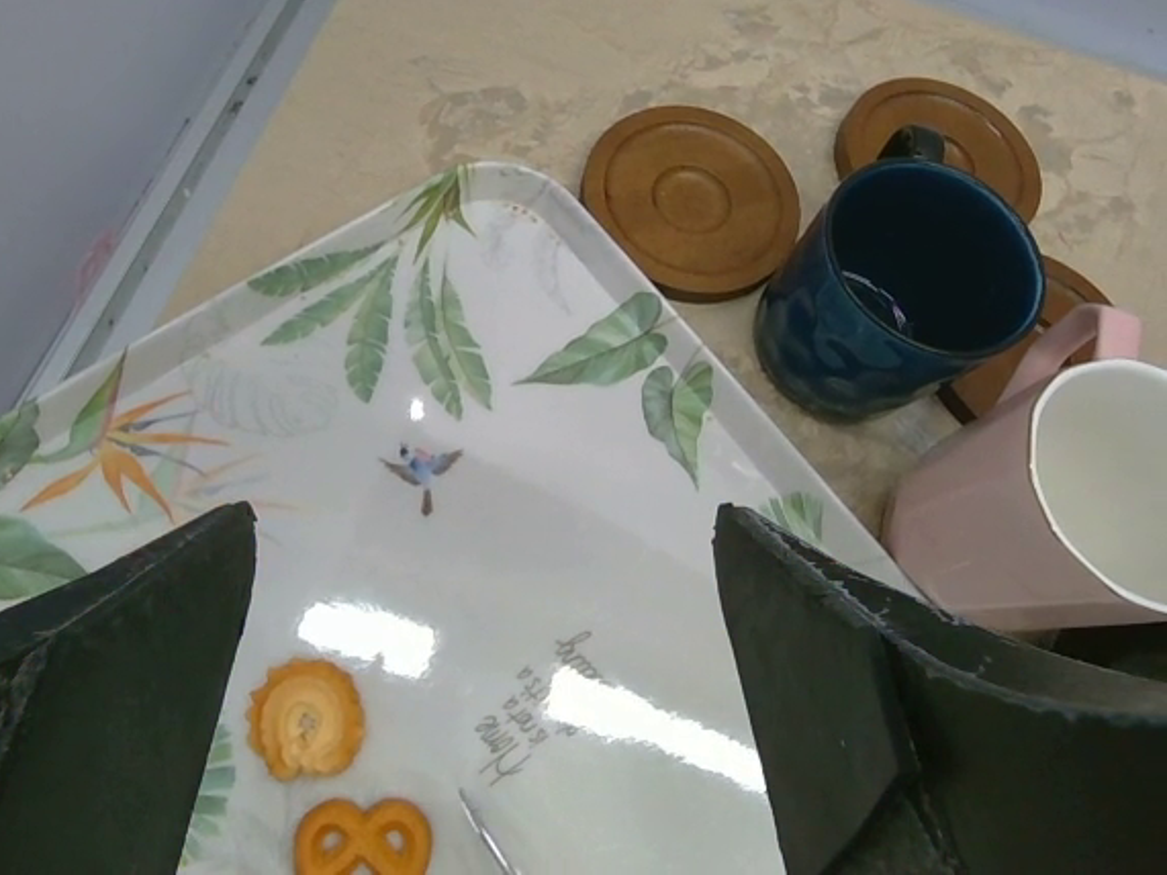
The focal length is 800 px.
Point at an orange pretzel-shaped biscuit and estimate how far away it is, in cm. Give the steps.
Pixel: (338, 839)
Edge pixels: (295, 837), (430, 837)
Span in pixels = 430 - 295 = 135 px
Real span ≈ 4.7 cm
Distance = focal length × real span / span in pixels = 800 × 4.7 / 135 = 27.9 cm
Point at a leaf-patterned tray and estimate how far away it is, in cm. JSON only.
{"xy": [479, 436], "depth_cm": 33.8}
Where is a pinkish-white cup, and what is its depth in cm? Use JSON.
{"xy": [1029, 522], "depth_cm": 24.6}
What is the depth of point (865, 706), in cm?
8.5
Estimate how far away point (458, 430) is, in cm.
33.7
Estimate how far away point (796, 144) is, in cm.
42.3
